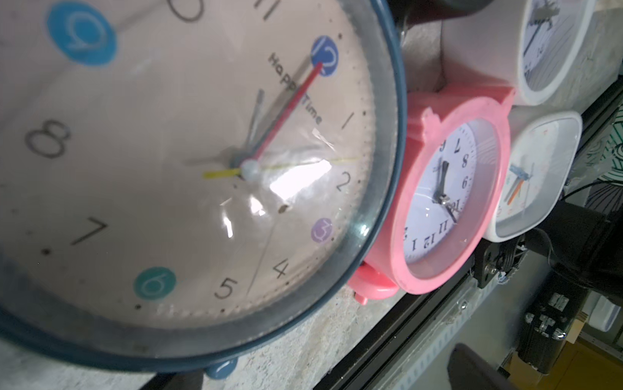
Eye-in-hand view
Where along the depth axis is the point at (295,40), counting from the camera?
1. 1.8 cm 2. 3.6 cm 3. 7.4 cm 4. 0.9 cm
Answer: 3.
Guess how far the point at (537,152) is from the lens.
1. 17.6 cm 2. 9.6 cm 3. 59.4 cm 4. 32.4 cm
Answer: 1.
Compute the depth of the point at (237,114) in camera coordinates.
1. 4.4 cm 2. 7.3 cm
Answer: 2.
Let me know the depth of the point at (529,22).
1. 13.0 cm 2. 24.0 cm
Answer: 1.
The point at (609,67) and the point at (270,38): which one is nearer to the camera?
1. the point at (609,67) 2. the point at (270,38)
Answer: 2.
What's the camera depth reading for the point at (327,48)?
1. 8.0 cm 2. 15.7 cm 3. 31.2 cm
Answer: 1.
